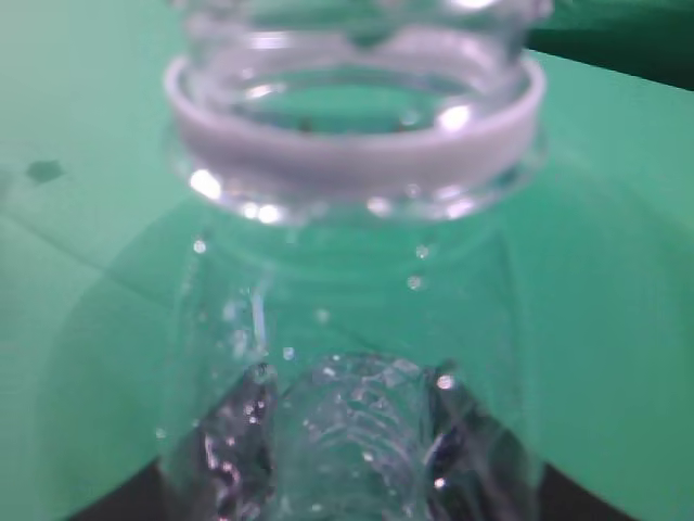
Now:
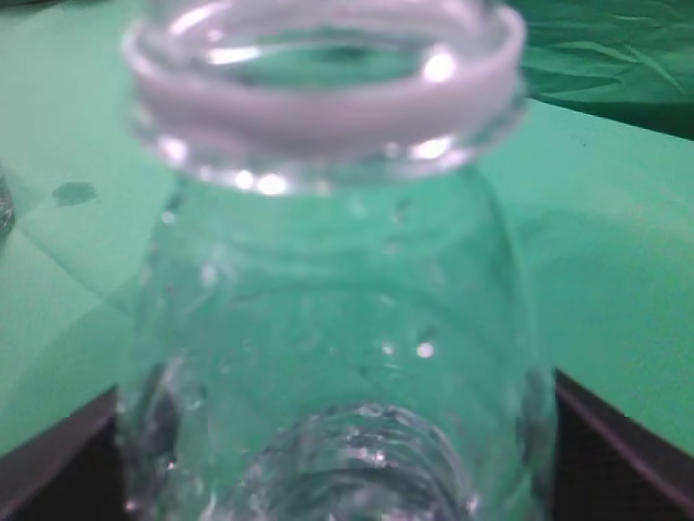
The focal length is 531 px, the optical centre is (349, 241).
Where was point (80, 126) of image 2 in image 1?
[33, 95]
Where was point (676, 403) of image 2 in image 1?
[565, 317]
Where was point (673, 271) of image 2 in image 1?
[573, 206]
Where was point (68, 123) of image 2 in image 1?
[20, 92]
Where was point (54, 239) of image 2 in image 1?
[41, 220]
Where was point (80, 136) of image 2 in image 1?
[36, 106]
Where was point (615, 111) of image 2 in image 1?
[538, 42]
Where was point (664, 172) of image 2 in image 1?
[575, 108]
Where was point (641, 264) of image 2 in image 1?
[548, 201]
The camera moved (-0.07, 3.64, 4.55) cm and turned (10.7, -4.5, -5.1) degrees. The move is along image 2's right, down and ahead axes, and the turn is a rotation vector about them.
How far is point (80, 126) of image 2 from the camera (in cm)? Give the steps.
In image 1: (33, 95)
Lens distortion: small
With the camera's turn undone = (33, 95) rotated by (-10.7, 4.5, 5.1) degrees = (106, 178)
Shift in y = 178 - 126 = 52 px
Pixels from centre = 178 - 241 = -63 px
Depth = (focal length × move down - pixels from centre × move ahead) / shift = (531 × 3.64 - (-63) × 4.55) / 52 = (1932.84 - (-286.65)) / 52 = 2219.49 / 52 = 42.7 cm
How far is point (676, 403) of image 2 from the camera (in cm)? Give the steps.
In image 1: (565, 317)
Lens distortion: small
With the camera's turn undone = (565, 317) rotated by (-10.7, 4.5, 5.1) degrees = (615, 450)
Shift in x = 615 - 676 = -61 px
Pixels from centre = 615 - 349 = 266 px
Depth = (focal length × move right - pixels from centre × move ahead) / shift = (531 × (-0.07) - 266 × 4.55) / (-61) = (-37.17 - 1210.3) / (-61) = -1247.47 / (-61) = 20.5 cm
